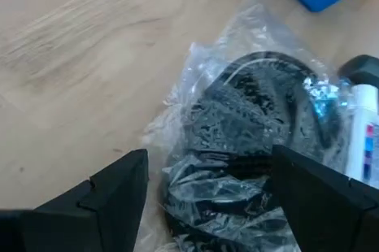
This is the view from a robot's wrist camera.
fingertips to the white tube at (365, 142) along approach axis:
4.2 centimeters
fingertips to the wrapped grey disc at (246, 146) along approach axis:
1.9 centimeters
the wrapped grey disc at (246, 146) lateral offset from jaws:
right by 2.1 centimeters
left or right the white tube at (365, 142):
right
